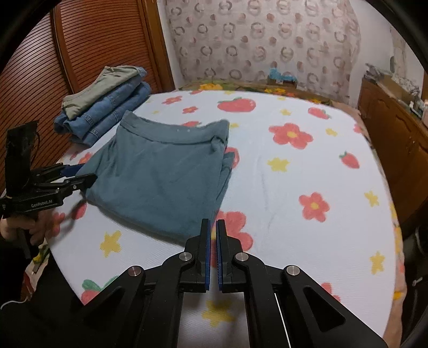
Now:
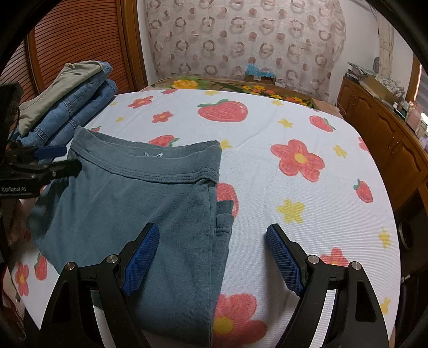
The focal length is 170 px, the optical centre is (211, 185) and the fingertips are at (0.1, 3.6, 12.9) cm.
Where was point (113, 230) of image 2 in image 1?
[152, 169]
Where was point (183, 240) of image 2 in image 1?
[199, 172]
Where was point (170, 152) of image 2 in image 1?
[195, 129]
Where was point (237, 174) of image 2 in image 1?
[241, 142]
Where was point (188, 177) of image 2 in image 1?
[205, 138]
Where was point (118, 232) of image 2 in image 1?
[156, 171]
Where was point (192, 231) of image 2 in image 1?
[205, 166]
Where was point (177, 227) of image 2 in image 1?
[196, 165]
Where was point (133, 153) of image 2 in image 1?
[168, 129]
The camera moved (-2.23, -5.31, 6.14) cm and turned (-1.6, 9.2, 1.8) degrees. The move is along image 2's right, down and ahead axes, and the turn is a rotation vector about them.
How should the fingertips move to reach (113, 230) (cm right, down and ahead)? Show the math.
In image 1: (152, 169)
Lens distortion: too large to triangulate
Depth by eye ≈ 11.6 cm
Right of the camera ≈ -7.8 cm
Down from the camera ≈ 3.6 cm
Offset = (right, down, depth) - fingertips = (-7.8, 3.6, 11.6) - (0.1, 3.6, 12.9) = (-7.9, 0.0, -1.3) cm
Is that point where the fingertips would close? no
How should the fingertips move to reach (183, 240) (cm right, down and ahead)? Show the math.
In image 1: (199, 172)
Lens distortion: small
Corrected for the turn = (199, 172) rotated by (1.6, -9.2, -1.8) degrees = (170, 168)
Disparity in y = 168 - 240 = -72 px
Pixels from centre = 168 - 185 = -17 px
Depth = (focal length × move down - pixels from centre × move ahead) / disparity = (170 × (-5.31) - (-17) × 6.14) / (-72) = (-902.7 - (-104.38)) / (-72) = -798.32 / (-72) = 11.1 cm
Right of the camera ≈ -1.9 cm
Down from the camera ≈ 3.8 cm
Offset = (right, down, depth) - fingertips = (-1.9, 3.8, 11.1) - (0.1, 3.6, 12.9) = (-2.0, 0.2, -1.8) cm
Is that point where the fingertips would close? maybe
